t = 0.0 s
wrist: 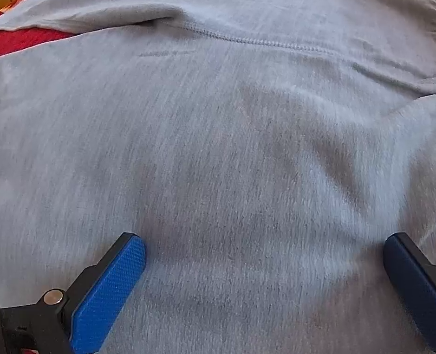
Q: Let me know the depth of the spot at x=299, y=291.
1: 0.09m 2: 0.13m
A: 1
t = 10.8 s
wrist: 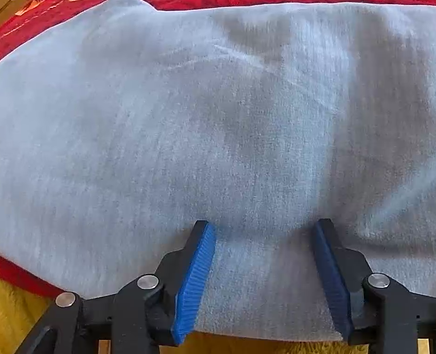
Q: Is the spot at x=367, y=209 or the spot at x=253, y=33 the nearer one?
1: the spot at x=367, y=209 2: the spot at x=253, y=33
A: 1
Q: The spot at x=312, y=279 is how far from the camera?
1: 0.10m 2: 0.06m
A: 1
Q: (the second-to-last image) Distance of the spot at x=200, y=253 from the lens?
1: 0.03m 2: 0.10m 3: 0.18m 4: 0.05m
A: 2
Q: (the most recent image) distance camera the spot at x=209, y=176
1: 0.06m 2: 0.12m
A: 2
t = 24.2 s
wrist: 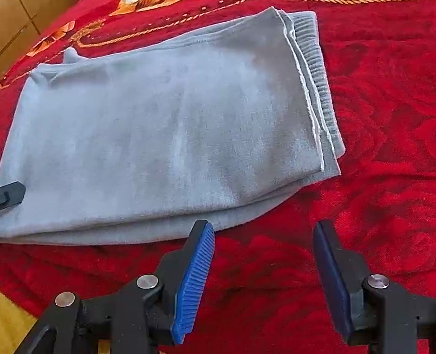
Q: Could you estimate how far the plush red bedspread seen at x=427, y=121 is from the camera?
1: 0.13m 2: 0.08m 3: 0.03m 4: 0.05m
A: 1
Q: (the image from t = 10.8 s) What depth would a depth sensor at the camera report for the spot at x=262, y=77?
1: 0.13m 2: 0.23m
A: 1
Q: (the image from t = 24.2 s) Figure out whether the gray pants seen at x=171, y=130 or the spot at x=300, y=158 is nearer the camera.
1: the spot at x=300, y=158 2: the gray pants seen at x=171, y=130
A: 1
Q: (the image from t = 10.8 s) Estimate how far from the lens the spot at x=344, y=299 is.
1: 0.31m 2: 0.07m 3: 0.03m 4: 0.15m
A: 2
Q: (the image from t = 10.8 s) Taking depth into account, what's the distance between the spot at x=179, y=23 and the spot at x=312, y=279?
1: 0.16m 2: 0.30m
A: 1
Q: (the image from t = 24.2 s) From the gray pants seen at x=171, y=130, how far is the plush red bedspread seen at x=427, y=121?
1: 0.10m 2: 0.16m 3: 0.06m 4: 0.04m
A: 2
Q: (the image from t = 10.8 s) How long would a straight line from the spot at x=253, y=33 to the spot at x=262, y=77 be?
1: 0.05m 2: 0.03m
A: 2
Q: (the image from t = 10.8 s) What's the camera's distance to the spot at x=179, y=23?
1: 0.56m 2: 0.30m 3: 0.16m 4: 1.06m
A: 3
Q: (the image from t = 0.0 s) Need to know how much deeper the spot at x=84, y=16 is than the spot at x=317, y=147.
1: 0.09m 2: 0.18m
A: 1
